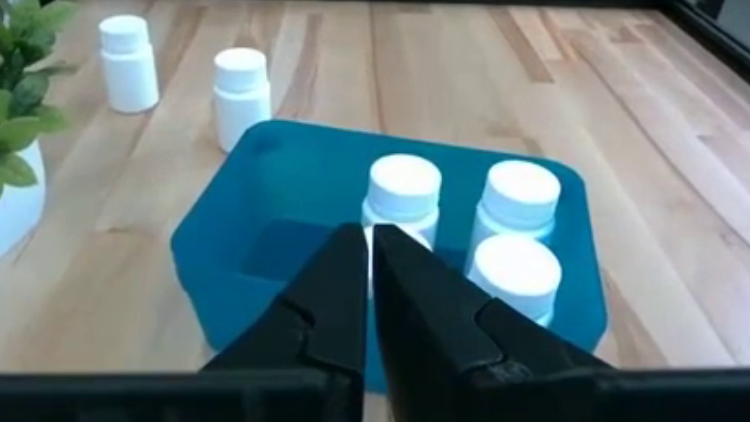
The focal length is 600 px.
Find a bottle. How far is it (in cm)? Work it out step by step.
Location: (241, 63)
Opposite edges: (216, 100), (269, 96)
Span in the image = √((269 - 216)² + (100 - 96)²) = 53 px
Physical span ≈ 3.7 cm
Depth = focal length · physical span / span in the image = 600 · 3.7 / 53 = 41.9 cm
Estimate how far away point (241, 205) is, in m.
0.33
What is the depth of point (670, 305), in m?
0.33
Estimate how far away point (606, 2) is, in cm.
71.3
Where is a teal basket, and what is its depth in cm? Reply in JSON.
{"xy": [285, 190], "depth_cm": 35.1}
